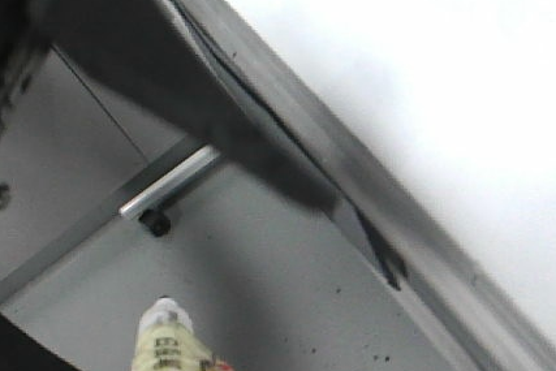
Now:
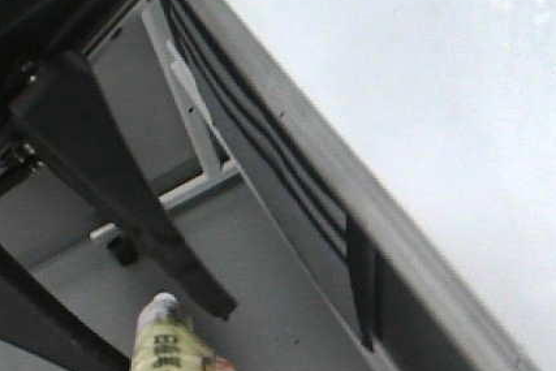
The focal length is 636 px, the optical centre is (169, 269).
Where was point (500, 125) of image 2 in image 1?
[433, 35]
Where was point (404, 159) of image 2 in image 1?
[350, 87]
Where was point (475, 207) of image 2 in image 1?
[421, 126]
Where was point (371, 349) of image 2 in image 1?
[398, 287]
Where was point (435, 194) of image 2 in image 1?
[382, 119]
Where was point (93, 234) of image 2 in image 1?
[123, 210]
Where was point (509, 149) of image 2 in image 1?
[444, 58]
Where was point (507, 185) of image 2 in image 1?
[446, 98]
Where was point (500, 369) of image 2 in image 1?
[462, 291]
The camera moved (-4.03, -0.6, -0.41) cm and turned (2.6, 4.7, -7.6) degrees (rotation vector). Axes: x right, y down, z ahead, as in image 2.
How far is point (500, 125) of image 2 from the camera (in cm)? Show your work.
In image 1: (433, 35)
Lens distortion: small
With the camera's turn undone = (433, 35) rotated by (-2.6, -4.7, 7.6) degrees = (396, 106)
Disparity in x = 396 - 500 = -104 px
Pixels from centre = 396 - 169 = 227 px
Depth = (focal length * move right - pixels from centre * move ahead) / disparity = (636 * (-4.03) - 227 * (-0.41)) / (-104) = (-2563.08 - (-93.07)) / (-104) = -2470.01 / (-104) = 23.8 cm
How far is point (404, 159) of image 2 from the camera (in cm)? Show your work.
In image 1: (350, 87)
Lens distortion: small
With the camera's turn undone = (350, 87) rotated by (-2.6, -4.7, 7.6) degrees = (313, 142)
Disparity in x = 313 - 404 = -91 px
Pixels from centre = 313 - 169 = 144 px
Depth = (focal length * move right - pixels from centre * move ahead) / disparity = (636 * (-4.03) - 144 * (-0.41)) / (-91) = (-2563.08 - (-59.04)) / (-91) = -2504.04 / (-91) = 27.5 cm
